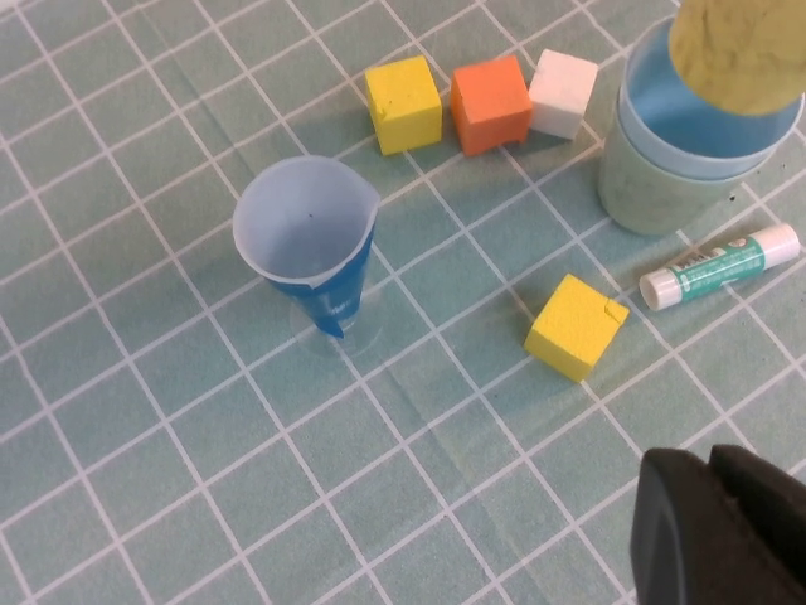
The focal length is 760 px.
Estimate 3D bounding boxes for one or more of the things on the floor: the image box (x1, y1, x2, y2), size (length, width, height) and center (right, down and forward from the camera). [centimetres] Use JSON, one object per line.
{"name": "blue plastic cup", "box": [233, 156, 380, 339], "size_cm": [5.4, 5.3, 12.4], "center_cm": [-3.6, -1.3, 35.7]}
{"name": "yellow cube", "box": [524, 275, 630, 382], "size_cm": [3.9, 3.5, 3.6], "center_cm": [8.6, 1.6, 39.0]}
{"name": "orange cube", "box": [451, 55, 533, 156], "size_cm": [3.9, 3.7, 3.8], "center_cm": [4.7, -10.6, 43.3]}
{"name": "yellow cube", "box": [365, 55, 442, 155], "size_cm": [3.7, 3.7, 3.7], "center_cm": [0.0, -10.7, 43.5]}
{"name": "white cube", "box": [529, 49, 598, 139], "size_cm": [3.8, 3.3, 2.9], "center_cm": [8.8, -11.5, 43.9]}

